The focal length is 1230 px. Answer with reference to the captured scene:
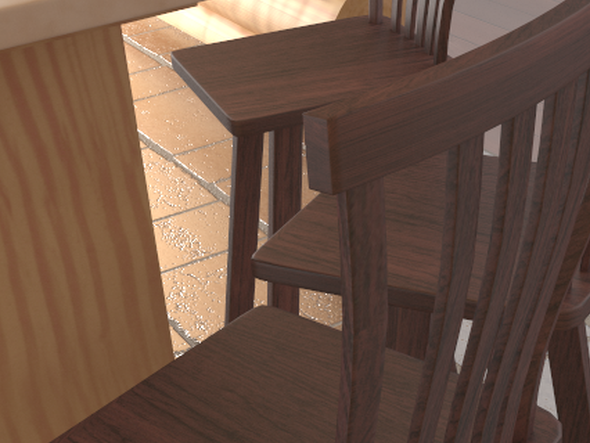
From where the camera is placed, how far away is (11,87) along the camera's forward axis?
5.16 ft

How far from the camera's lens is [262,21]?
432 centimetres

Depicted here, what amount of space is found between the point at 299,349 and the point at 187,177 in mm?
2563

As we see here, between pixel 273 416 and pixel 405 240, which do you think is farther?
pixel 405 240

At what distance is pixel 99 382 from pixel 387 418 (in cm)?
69

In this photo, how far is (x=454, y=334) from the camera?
88 cm

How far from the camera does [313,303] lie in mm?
3116

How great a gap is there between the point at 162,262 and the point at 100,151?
1733 millimetres

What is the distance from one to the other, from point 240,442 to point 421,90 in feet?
1.86

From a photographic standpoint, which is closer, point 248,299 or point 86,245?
point 86,245

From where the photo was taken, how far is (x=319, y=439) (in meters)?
1.20

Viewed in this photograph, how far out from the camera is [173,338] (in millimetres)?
3023

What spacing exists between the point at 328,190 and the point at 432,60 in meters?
1.45

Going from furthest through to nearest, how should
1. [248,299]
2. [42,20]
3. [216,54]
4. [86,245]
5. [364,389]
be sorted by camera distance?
[248,299] > [216,54] > [86,245] > [42,20] > [364,389]

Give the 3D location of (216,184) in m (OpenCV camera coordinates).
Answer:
(-0.24, -0.11, 3.81)

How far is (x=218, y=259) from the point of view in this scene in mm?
3371

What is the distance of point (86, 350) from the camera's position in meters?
1.76

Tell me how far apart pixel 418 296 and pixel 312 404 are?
0.25 m

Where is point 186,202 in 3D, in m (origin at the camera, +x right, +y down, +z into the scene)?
(-0.33, -0.05, 3.71)

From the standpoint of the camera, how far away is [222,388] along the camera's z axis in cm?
129

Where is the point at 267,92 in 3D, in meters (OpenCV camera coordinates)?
(-0.04, -0.21, 2.06)

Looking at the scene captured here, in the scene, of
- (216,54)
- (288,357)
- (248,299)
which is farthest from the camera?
(248,299)

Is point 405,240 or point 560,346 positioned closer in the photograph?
point 405,240
